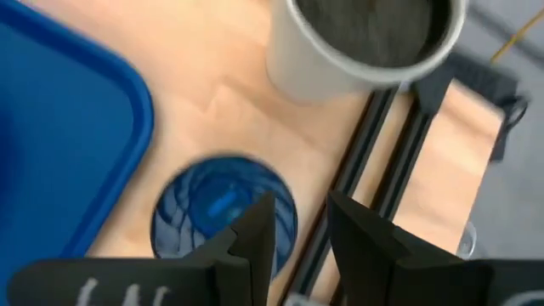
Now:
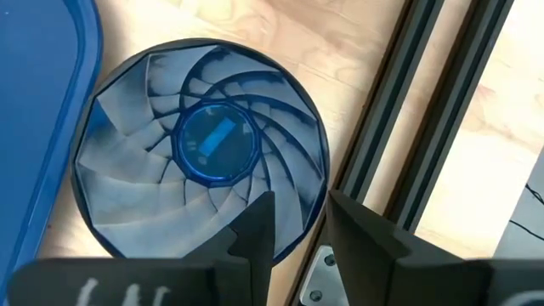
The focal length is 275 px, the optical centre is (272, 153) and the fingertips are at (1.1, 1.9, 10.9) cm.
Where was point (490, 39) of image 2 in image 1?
[413, 158]
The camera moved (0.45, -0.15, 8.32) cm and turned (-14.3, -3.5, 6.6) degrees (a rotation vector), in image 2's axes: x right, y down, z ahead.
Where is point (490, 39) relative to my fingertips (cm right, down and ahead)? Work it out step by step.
In image 1: (413, 158)
Lens distortion: small
Without the rotation = (413, 158) rotated by (14.3, 3.5, -6.6) degrees = (436, 69)
Disparity in x = 436 - 490 = -54 px
Pixels from centre = 436 - 272 = 164 px
Depth = (focal length * move right - pixels from centre * move ahead) / disparity = (275 * 0.45 - 164 * 8.32) / (-54) = (123.75 - 1364.48) / (-54) = -1240.73 / (-54) = 23.0 cm
Right of the camera ~ 18.5 cm
Down from the camera ~ -9.7 cm
Offset = (right, down, depth) - fingertips = (18.5, -9.7, 23.0) - (1.1, 1.9, 10.9) = (17.4, -11.6, 12.1) cm
If I closed now, would that point be between the fingertips? no
